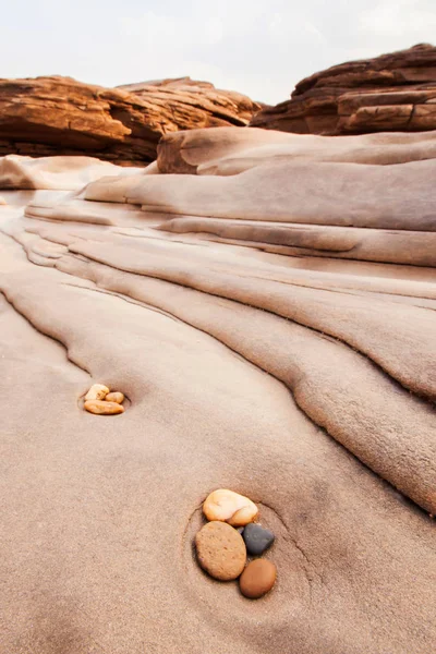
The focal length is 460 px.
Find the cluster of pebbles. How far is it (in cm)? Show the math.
Location: (235, 543)
Opposite edges: (214, 492), (256, 597)
Span in the image = √((256 - 214)² + (597 - 492)²) = 113 px
Actual span ≈ 11.3 cm
Depth = focal length × actual span / span in the image = 460 × 11.3 / 113 = 46.0 cm
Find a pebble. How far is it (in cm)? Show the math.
Location: (220, 550)
Opposite edges: (207, 523), (233, 578)
Span in the image = √((233 - 207)² + (578 - 523)²) = 61 px
Actual span ≈ 5.9 cm
Depth = focal length × actual span / span in the image = 460 × 5.9 / 61 = 44.5 cm
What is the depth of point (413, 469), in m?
0.516
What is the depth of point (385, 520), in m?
0.486
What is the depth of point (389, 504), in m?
0.504
